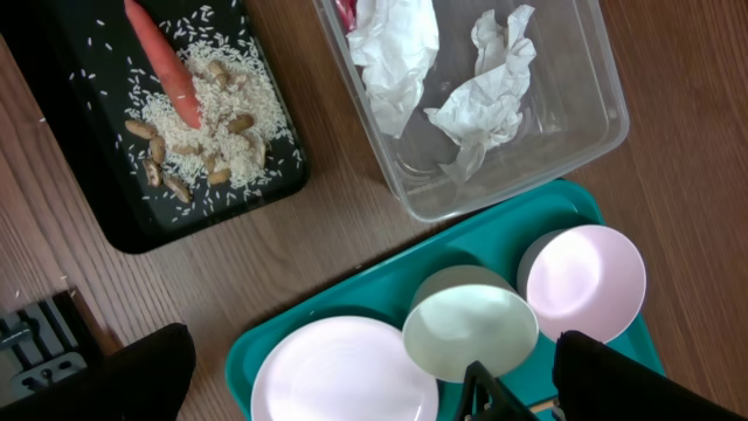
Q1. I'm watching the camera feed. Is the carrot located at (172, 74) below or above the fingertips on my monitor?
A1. above

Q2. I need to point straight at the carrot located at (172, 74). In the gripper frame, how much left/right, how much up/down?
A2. 174mm left, 36mm up

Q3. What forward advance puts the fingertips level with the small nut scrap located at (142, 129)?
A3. 269mm

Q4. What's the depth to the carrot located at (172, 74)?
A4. 321mm

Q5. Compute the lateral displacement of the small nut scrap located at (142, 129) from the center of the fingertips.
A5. 213mm left

